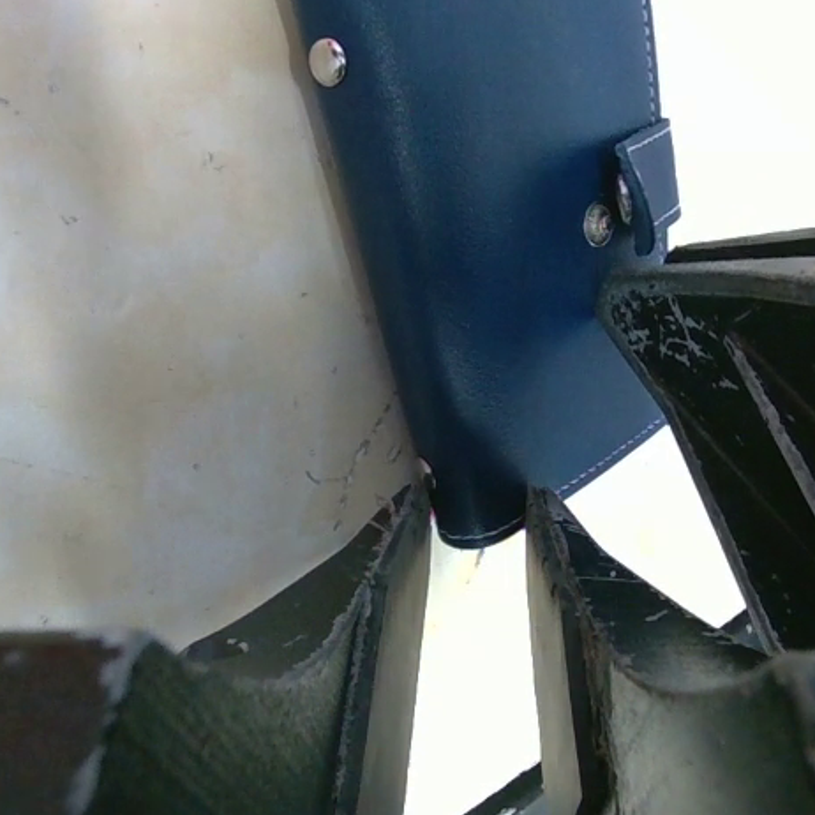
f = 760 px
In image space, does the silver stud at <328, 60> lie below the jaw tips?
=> no
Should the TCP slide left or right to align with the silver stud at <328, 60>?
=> left
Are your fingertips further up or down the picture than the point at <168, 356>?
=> down
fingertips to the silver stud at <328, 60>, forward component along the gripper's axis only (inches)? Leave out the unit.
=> 1.3
